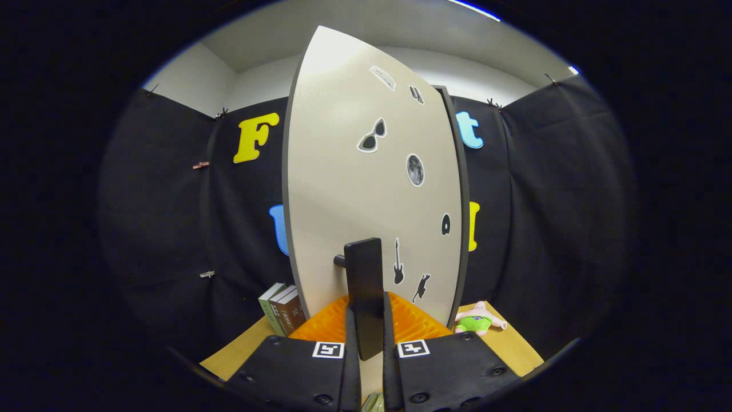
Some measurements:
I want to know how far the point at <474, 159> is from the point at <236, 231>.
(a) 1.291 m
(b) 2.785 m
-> a
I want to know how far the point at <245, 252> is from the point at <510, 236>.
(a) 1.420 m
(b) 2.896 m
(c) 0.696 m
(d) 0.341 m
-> a
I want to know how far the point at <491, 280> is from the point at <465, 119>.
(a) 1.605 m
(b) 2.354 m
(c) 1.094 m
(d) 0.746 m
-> c
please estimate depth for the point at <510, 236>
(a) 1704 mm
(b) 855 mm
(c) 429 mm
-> b
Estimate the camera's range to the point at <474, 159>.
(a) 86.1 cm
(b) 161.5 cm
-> a
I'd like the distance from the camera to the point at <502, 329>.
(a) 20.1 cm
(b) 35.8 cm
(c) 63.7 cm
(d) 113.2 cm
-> b
